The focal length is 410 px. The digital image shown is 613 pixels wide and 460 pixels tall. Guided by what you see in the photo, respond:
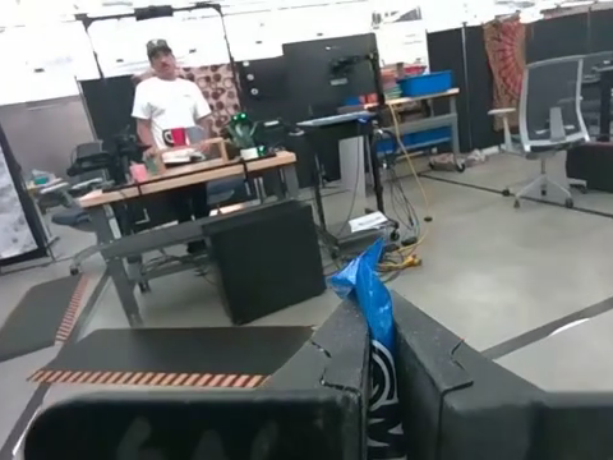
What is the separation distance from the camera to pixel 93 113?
4.123m

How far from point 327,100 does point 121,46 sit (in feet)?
7.848

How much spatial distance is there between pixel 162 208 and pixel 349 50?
1.684 metres

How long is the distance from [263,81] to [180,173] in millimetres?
1623

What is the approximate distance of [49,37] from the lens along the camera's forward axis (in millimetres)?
4204

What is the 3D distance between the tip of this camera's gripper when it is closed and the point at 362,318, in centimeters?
2.4

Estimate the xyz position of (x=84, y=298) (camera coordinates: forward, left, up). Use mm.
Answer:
(3309, 1707, -530)

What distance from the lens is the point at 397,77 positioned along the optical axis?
4.263 meters

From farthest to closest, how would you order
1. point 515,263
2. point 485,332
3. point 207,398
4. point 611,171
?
point 611,171 > point 515,263 > point 485,332 > point 207,398

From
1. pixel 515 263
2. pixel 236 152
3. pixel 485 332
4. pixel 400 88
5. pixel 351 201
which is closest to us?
pixel 485 332

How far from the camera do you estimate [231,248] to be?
2.305 meters

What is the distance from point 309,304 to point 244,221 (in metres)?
0.619

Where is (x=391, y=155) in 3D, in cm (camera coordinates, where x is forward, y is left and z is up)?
(390.7, -81.3, 71.1)

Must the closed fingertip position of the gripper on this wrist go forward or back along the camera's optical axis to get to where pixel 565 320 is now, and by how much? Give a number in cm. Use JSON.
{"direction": "forward", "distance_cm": 162.4}

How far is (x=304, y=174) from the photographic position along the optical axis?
3251mm

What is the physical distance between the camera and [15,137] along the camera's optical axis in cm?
434.1

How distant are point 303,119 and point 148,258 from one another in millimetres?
1507

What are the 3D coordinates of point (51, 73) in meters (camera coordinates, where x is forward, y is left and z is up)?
(4.268, 2.514, 1.549)

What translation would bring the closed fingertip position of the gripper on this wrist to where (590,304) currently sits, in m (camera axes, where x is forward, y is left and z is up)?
(1.679, -1.280, -0.321)

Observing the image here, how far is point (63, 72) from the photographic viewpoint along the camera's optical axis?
4.290 meters

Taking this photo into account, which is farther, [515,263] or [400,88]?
[400,88]

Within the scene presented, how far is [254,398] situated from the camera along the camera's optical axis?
36 mm

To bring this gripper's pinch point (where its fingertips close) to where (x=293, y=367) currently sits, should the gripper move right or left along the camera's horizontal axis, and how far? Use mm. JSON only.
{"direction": "left", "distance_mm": 20}

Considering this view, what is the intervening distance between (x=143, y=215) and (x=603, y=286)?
256.9cm

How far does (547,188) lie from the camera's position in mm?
3226

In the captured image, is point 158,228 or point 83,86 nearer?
point 158,228

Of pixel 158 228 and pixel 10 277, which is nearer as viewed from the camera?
pixel 158 228
